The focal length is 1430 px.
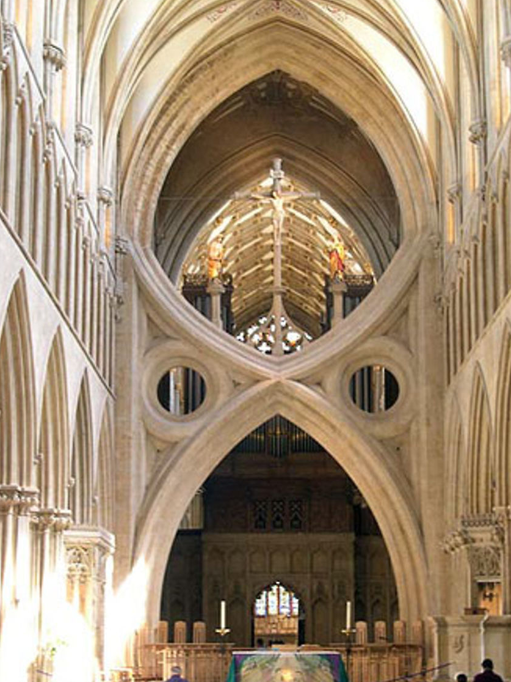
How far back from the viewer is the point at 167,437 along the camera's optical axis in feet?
107

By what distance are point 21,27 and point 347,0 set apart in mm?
11616

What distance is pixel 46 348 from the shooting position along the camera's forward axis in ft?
76.0

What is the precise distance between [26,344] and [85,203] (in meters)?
6.16

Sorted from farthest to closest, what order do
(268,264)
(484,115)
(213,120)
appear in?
(268,264), (213,120), (484,115)

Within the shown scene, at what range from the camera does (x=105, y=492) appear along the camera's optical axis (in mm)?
30954

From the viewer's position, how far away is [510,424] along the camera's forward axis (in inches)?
981

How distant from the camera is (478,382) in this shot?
1078 inches

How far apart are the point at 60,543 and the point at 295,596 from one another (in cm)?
2046

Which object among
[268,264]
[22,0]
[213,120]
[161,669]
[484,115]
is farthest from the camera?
[268,264]

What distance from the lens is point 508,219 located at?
24.0 metres

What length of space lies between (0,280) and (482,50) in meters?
11.5

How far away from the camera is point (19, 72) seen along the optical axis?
20860mm

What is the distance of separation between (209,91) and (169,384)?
1052 cm

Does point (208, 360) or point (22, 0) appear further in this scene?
point (208, 360)

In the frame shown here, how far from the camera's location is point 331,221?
43410mm

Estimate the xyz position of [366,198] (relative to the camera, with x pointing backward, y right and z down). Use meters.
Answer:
(-38.74, 3.01, -3.88)

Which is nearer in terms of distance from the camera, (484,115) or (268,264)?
(484,115)

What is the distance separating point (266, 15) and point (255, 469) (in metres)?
16.9

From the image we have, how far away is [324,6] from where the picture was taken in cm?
3223

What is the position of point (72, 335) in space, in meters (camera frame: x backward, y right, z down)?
(-25.89, -3.31, -0.09)

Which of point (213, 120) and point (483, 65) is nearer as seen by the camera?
point (483, 65)

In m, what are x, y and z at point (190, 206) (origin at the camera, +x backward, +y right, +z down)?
(-38.62, -1.75, -3.65)
